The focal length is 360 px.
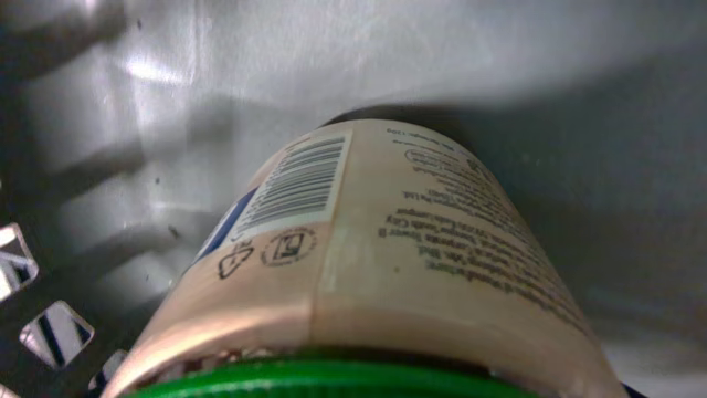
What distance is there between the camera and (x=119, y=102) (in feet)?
0.29

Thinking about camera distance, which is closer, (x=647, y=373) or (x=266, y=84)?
(x=266, y=84)

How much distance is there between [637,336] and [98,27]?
0.16m

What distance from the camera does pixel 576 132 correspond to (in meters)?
0.08

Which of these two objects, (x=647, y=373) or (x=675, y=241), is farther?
(x=647, y=373)

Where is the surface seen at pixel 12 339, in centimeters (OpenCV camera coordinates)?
(-9.2, 3.8, 9.6)

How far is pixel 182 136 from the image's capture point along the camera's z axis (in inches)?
3.69

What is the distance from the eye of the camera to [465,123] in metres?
0.08

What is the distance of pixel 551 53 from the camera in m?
0.07

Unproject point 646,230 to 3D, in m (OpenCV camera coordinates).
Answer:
(0.071, 0.008, 0.087)

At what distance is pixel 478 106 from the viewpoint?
0.258 feet

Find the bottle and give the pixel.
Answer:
[420,254]

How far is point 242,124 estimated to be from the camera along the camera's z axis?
90 mm

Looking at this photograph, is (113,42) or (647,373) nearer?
(113,42)

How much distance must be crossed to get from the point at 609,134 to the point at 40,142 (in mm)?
136

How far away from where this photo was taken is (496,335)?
50 millimetres

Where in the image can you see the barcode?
(298, 181)

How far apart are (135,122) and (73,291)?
0.194 ft

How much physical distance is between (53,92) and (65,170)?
2.1 centimetres
